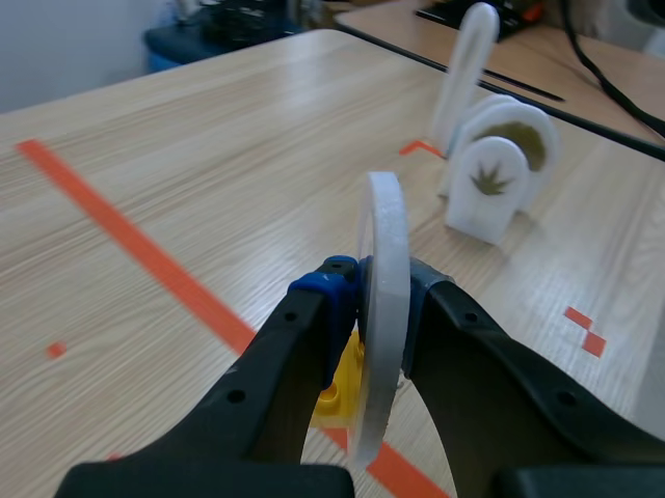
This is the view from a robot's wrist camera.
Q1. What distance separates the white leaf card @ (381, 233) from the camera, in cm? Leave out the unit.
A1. 10.2

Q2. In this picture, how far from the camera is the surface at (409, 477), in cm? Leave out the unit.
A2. 22.1

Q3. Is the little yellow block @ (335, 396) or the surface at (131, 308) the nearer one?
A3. little yellow block @ (335, 396)

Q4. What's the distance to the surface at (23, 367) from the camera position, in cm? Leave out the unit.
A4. 23.7

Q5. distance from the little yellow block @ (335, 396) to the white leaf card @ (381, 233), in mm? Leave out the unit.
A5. 64

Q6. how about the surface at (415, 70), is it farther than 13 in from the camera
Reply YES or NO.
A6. YES

